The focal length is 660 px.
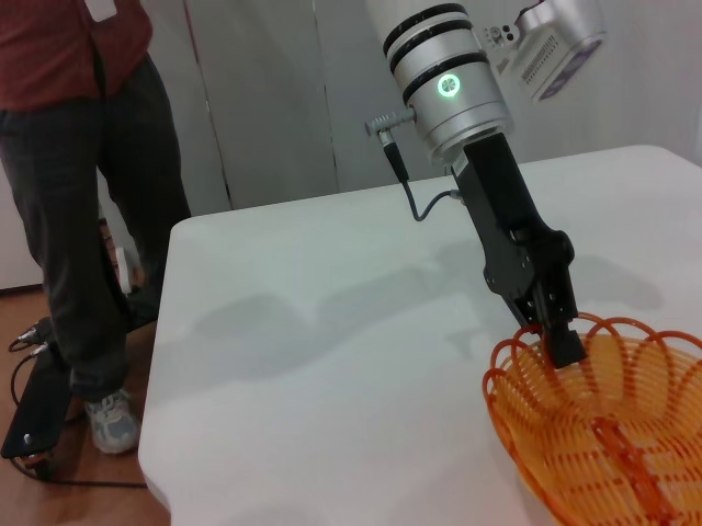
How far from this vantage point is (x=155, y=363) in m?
0.52

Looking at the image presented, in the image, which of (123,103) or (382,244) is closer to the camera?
(382,244)

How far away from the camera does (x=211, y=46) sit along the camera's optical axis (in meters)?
1.85

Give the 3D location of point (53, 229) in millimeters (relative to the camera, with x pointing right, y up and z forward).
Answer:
(-589, 69, 1295)

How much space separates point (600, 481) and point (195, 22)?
5.686 ft

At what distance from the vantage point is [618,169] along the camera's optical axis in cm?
80.3

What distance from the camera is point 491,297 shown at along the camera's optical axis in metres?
0.57

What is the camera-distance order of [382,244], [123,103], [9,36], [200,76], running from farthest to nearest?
[200,76]
[123,103]
[9,36]
[382,244]

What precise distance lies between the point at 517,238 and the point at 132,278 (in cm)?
188.5

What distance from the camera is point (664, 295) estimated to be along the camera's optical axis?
0.56m

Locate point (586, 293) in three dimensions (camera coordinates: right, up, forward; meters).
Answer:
(0.194, -0.024, 0.569)

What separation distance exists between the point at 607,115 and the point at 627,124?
64 millimetres

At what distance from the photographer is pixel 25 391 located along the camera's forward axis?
1.64 m

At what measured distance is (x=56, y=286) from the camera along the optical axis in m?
1.37

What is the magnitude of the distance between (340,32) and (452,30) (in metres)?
1.55

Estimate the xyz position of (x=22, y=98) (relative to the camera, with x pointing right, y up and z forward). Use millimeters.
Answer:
(-573, 285, 1144)

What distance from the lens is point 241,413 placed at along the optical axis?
466 mm

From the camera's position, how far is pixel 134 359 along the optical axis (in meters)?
1.79

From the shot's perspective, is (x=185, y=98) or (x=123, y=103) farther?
(x=185, y=98)

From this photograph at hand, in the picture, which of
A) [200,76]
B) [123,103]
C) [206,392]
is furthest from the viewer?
[200,76]

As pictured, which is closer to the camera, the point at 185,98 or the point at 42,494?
the point at 42,494

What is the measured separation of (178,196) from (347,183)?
695mm

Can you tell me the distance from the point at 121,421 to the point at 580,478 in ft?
4.66
